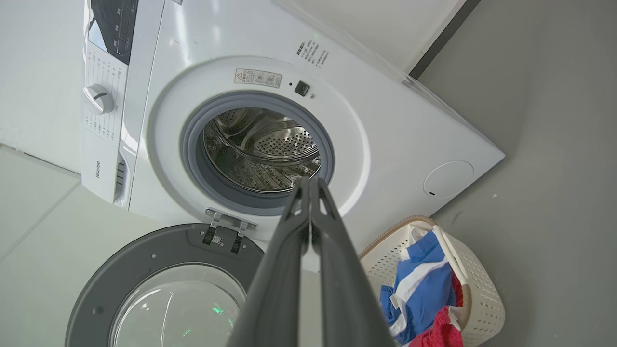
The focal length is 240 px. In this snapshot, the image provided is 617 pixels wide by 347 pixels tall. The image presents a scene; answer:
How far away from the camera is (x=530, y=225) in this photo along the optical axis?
439 millimetres

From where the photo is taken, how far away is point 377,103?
16.87 inches

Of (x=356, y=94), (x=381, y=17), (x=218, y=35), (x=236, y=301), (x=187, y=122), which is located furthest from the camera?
(x=381, y=17)

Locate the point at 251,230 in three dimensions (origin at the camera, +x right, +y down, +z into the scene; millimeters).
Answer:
(-157, 170, 675)

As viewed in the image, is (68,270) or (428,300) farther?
(68,270)

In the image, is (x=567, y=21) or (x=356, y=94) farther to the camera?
(x=567, y=21)

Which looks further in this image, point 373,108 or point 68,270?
point 68,270

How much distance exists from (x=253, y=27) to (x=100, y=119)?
0.376 metres

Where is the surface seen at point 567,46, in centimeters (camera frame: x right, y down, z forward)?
(57.9, -27.5, 49.2)

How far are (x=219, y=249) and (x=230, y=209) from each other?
0.103 m

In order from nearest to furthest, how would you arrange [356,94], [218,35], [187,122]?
[218,35] < [356,94] < [187,122]

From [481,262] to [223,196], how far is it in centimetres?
61.2

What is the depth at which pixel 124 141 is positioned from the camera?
493mm

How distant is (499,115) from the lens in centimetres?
58.8

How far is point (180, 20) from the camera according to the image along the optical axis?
35.3cm

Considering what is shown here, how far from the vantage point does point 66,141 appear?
3.931 ft

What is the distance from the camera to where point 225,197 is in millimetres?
614

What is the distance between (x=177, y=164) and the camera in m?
0.545

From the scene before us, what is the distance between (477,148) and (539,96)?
205 millimetres

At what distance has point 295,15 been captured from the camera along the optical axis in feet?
1.140

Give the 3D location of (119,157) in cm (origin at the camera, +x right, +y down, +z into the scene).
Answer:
(-41.3, -2.8, 51.7)

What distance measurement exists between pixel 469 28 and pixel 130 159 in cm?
110.9

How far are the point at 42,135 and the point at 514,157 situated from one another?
1.962 metres
